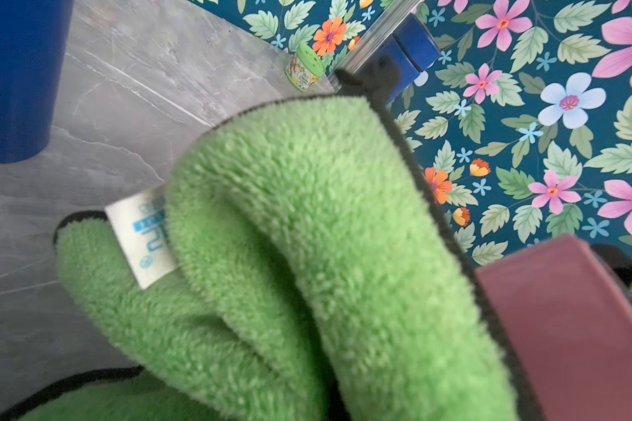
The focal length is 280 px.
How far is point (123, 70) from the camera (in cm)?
28.1
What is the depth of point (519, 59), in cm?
52.6
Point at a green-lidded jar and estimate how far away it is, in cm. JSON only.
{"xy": [306, 69], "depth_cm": 53.2}
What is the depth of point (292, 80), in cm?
55.2
